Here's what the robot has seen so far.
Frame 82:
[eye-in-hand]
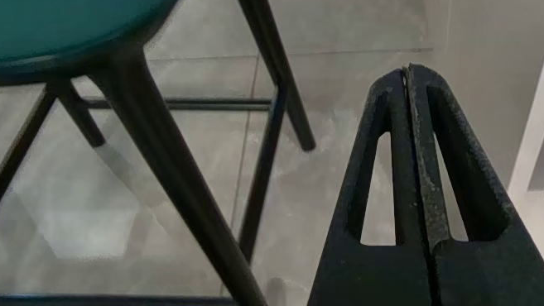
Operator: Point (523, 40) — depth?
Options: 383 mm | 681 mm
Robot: 383 mm
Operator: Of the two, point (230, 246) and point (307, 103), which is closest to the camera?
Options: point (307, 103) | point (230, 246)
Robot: point (230, 246)
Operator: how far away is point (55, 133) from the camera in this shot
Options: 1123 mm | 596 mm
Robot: 1123 mm
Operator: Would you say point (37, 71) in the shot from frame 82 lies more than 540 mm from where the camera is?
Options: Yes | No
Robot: No
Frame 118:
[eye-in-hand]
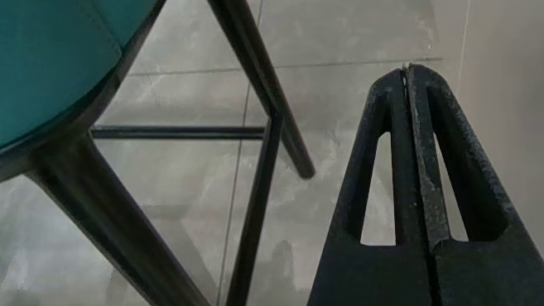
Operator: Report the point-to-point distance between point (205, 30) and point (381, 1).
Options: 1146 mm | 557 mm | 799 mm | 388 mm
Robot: 388 mm
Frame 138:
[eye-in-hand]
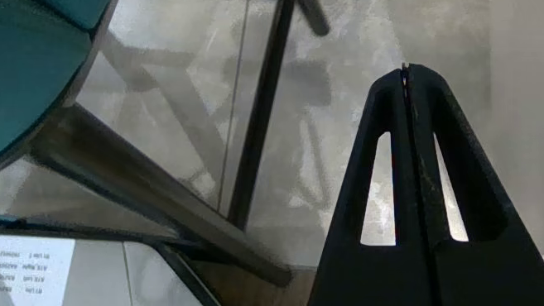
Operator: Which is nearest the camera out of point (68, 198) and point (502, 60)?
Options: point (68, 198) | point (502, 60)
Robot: point (502, 60)
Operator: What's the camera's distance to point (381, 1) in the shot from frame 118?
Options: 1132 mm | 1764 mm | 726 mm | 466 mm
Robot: 1132 mm
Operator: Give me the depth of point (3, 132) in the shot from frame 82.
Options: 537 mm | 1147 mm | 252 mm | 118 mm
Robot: 1147 mm
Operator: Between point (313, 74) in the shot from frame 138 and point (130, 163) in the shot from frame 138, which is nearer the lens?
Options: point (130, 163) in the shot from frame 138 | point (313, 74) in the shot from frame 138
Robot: point (130, 163) in the shot from frame 138
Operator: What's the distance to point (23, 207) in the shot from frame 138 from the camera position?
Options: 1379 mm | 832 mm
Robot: 832 mm
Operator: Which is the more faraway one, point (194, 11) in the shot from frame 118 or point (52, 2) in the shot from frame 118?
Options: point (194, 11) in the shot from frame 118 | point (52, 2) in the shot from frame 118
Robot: point (194, 11) in the shot from frame 118
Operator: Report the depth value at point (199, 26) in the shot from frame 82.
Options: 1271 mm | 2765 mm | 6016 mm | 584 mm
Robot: 1271 mm
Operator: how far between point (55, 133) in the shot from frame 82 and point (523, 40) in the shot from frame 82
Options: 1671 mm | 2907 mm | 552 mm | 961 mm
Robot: 961 mm
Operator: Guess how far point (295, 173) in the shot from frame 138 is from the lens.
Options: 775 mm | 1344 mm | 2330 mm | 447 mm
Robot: 775 mm
